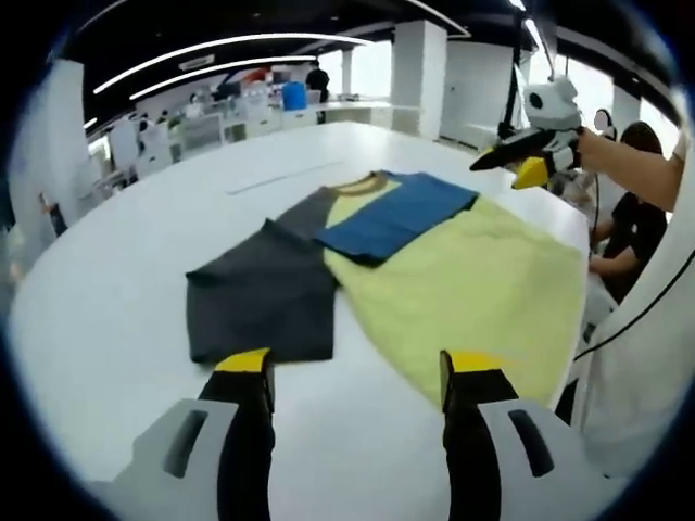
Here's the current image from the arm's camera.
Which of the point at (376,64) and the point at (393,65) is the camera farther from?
The point at (376,64) is farther.
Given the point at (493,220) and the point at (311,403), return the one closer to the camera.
The point at (311,403) is closer.
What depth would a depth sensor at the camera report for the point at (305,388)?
5.9 in from the camera.
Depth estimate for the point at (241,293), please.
Roughly 8.3 in from the viewpoint.
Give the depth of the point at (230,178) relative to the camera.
That's 18.6 in.
